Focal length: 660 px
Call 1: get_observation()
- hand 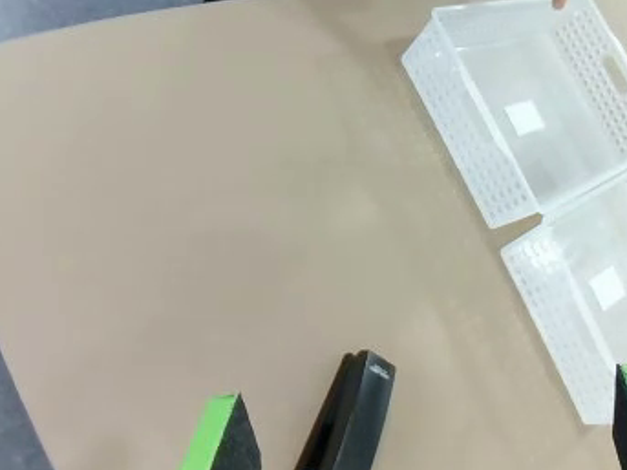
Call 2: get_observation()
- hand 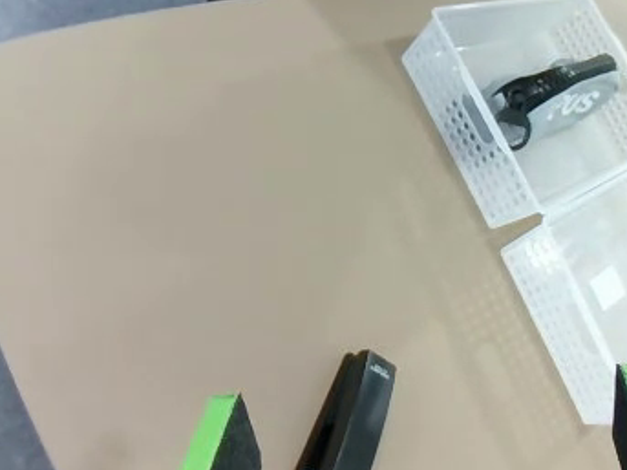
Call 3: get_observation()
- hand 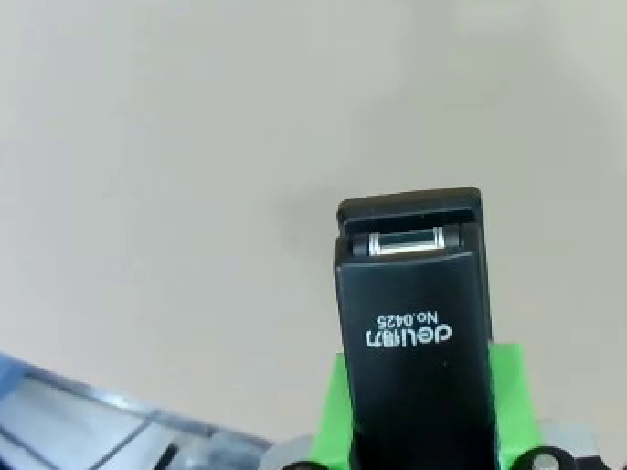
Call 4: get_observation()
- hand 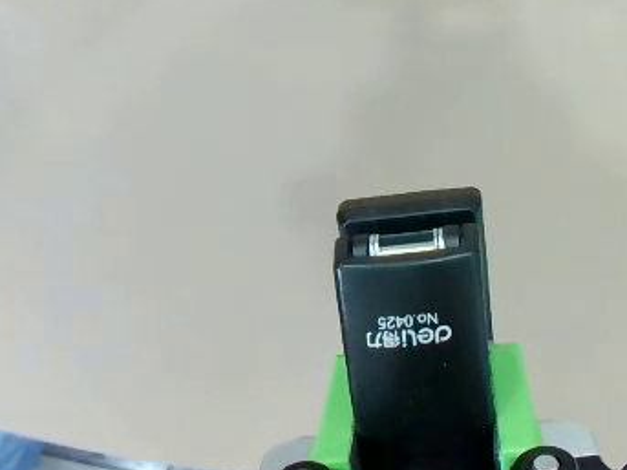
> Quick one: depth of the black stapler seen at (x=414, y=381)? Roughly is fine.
I'd say 5 in.
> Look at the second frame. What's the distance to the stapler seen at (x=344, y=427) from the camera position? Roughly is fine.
The depth is 17 in.
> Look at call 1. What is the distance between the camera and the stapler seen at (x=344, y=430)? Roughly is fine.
Estimated at 17 in.
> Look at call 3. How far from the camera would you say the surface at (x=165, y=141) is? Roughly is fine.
I'd estimate 13 in.
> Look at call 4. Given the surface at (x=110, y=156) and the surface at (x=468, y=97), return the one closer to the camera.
The surface at (x=468, y=97), I think.
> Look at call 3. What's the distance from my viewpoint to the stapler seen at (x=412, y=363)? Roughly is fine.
Its depth is about 5 in.
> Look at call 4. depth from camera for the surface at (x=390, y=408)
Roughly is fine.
Roughly 5 in.
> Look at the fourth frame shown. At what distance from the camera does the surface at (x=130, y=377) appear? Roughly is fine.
Its depth is about 18 in.
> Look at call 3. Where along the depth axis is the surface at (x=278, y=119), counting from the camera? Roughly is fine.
It's 12 in away.
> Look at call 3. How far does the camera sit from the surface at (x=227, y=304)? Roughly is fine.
The surface at (x=227, y=304) sits about 14 in away.
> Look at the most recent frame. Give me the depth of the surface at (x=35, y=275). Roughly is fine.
17 in, roughly.
